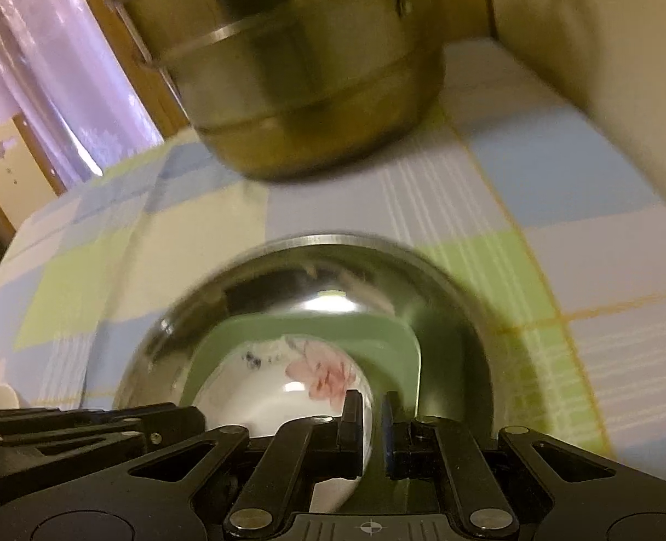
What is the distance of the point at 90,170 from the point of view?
1.484 meters

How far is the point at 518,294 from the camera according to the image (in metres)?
0.216

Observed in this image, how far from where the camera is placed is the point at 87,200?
0.548 metres

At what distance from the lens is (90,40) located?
3.698ft

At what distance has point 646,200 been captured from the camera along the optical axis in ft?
0.739

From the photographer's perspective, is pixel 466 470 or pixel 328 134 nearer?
pixel 466 470

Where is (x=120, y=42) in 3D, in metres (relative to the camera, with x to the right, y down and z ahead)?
(-0.303, -0.324, 0.457)

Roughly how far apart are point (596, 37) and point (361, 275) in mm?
286

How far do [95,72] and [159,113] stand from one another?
1.057 meters

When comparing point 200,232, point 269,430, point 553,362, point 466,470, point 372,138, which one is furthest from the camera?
point 200,232

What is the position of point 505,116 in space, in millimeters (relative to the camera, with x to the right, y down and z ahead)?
(155, -145, 336)

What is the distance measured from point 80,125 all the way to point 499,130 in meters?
1.637

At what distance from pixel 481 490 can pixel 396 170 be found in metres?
0.295

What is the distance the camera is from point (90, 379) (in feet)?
0.956

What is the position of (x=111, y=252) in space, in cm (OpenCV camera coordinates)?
(-24.7, -2.4, 41.1)

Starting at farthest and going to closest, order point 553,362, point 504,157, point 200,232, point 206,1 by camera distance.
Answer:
1. point 200,232
2. point 504,157
3. point 206,1
4. point 553,362

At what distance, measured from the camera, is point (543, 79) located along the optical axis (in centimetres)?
38.1

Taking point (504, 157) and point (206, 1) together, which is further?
point (504, 157)

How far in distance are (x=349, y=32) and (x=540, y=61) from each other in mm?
253

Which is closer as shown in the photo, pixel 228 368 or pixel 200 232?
pixel 228 368

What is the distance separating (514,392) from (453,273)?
0.085 m

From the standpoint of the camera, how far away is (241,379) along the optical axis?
22.0 centimetres

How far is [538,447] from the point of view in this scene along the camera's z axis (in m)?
0.074
